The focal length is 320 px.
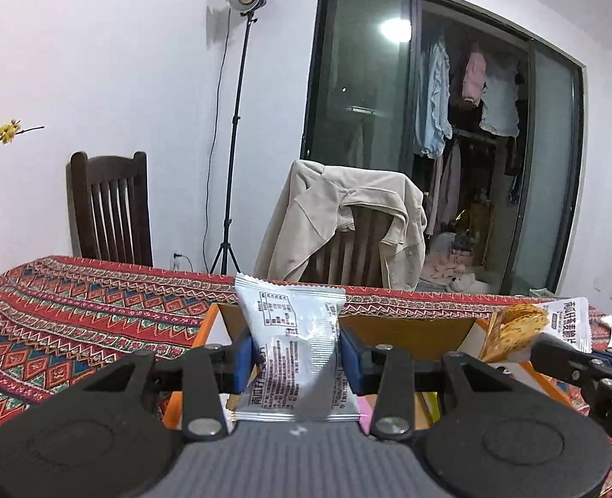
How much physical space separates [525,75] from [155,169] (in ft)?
10.399

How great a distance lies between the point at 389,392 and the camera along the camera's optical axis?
0.074 m

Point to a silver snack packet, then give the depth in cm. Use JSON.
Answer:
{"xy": [294, 346], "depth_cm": 12.2}

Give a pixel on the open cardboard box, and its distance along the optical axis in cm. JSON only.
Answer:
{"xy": [405, 337], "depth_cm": 36.3}

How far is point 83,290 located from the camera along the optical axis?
44.4cm

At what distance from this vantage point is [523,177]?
2.006m

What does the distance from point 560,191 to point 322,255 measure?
228.1 centimetres

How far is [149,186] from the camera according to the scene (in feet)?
3.577

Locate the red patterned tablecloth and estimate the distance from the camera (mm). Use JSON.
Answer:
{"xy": [66, 307], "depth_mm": 383}

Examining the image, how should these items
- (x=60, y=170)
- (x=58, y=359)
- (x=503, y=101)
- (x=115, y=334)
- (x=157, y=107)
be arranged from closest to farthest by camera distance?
(x=58, y=359) → (x=115, y=334) → (x=60, y=170) → (x=157, y=107) → (x=503, y=101)

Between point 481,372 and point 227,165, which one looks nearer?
point 481,372

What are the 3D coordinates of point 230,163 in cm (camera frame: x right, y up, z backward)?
(-40.4, 46.0, -166.2)

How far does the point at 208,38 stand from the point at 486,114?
2.451 m

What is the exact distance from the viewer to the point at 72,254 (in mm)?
664

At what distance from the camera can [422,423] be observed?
0.268 meters

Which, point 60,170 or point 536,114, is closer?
point 60,170

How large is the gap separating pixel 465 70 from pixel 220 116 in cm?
208.1

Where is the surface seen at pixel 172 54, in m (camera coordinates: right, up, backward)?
(-0.549, 0.813, -1.075)

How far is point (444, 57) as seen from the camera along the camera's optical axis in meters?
2.170

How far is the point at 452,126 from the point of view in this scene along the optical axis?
2.786 m
